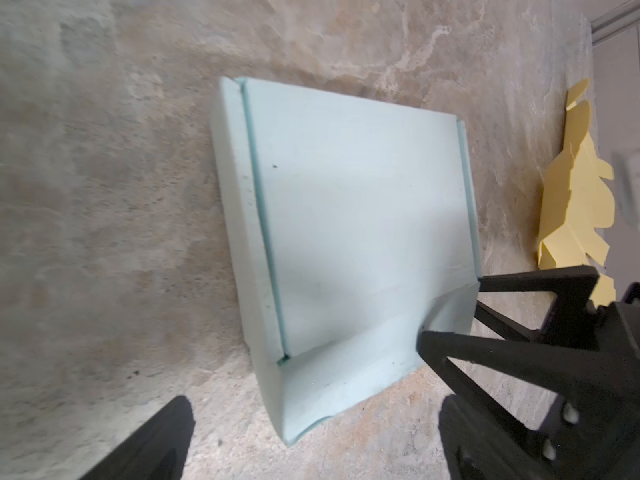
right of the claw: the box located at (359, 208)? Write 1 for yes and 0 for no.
1
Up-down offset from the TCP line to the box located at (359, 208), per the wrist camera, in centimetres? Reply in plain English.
4.8 centimetres up in the wrist view.
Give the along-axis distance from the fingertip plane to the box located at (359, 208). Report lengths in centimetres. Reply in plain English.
6.4 centimetres.
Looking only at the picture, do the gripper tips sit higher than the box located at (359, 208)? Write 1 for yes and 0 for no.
0.
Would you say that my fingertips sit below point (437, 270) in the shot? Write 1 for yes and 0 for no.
1.
